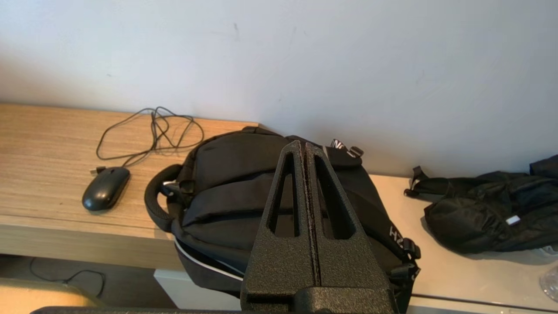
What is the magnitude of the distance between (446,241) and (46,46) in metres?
1.104

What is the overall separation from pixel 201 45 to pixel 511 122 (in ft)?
2.525

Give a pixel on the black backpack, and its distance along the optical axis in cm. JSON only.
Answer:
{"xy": [244, 191], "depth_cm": 45.5}

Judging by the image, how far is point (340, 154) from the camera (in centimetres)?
65.6

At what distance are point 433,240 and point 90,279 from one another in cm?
140.7

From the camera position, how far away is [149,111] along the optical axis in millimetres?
807

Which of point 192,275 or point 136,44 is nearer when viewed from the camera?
point 192,275

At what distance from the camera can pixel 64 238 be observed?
2.016ft

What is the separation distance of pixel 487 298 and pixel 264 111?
2.249 feet

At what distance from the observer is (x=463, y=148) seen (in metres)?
0.766

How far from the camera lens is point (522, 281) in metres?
0.652

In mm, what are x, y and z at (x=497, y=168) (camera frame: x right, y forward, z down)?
(619, 800, 22)

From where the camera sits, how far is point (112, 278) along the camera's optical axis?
1277 millimetres

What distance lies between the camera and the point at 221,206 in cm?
44.0

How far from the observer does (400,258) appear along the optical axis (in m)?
0.523

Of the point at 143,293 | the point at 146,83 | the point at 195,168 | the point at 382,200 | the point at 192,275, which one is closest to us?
the point at 192,275

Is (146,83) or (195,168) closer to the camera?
(195,168)

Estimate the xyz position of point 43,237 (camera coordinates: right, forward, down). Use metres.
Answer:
(-0.536, 0.633, 0.173)
